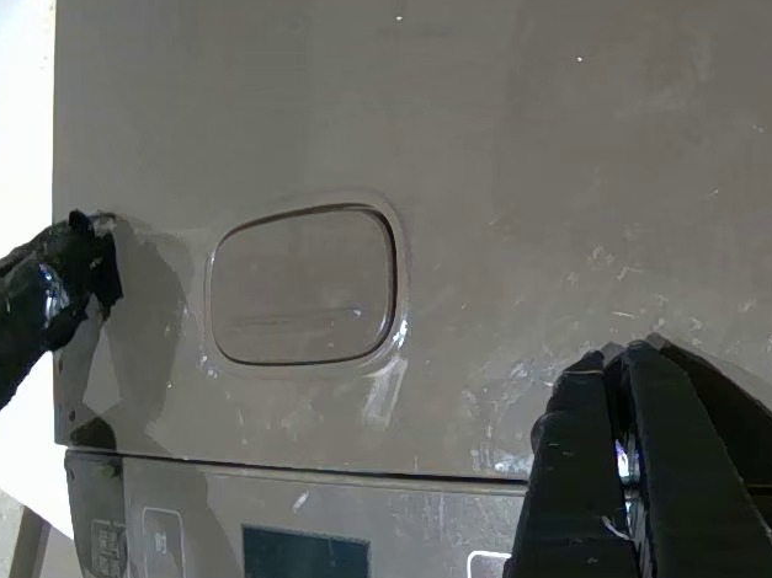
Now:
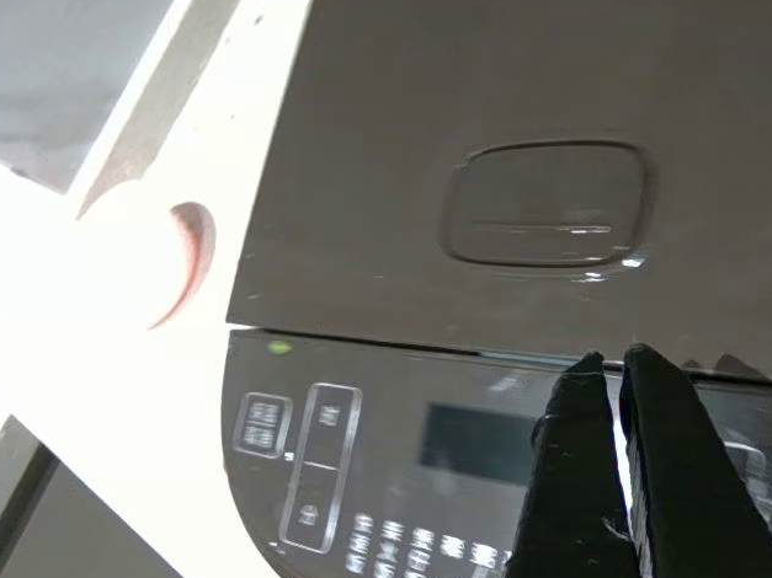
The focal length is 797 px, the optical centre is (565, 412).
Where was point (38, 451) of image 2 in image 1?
[25, 515]
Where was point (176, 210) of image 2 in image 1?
hidden
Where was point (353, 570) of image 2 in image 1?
out of view
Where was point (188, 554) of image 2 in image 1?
out of view
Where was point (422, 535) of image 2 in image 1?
out of view
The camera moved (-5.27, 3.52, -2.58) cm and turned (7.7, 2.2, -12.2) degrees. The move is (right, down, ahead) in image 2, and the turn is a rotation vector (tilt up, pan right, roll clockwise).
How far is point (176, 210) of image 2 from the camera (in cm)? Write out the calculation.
Same point in image 1: hidden, so can't triangulate
Depth by eye: about 64.9 cm
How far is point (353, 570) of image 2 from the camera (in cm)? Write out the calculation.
Same point in image 1: out of view, so can't triangulate
Depth by eye: about 20.2 cm
